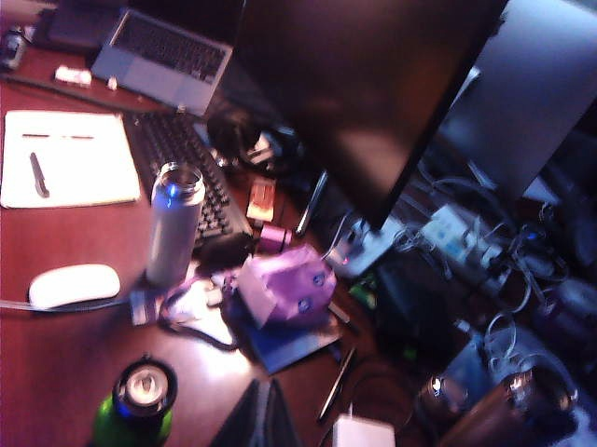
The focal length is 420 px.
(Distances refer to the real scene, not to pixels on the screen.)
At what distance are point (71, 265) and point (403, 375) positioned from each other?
1.794 feet

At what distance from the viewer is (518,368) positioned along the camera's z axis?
0.641 m

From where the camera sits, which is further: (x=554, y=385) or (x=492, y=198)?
(x=492, y=198)

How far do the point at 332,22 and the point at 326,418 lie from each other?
66.1 cm

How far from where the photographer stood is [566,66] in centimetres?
100.5

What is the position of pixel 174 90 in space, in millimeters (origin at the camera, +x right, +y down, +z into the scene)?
(-335, -342, 1105)

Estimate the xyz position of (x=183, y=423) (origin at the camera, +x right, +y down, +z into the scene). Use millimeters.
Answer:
(-149, 250, 528)

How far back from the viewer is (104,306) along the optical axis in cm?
61.5

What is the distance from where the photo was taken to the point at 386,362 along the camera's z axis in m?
0.693

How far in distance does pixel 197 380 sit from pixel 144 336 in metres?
0.100

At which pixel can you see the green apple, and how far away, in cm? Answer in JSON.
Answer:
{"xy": [126, 424], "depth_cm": 43.3}

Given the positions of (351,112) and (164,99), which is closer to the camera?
(351,112)

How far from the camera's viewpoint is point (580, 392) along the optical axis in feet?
2.230

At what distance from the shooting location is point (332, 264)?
2.637 feet

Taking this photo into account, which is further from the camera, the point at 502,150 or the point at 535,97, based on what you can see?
the point at 502,150

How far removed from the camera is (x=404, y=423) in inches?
24.31

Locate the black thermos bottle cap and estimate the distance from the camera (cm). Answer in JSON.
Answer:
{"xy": [145, 387], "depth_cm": 43.7}

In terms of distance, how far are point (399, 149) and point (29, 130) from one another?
0.729 metres

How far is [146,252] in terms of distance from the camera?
718 mm
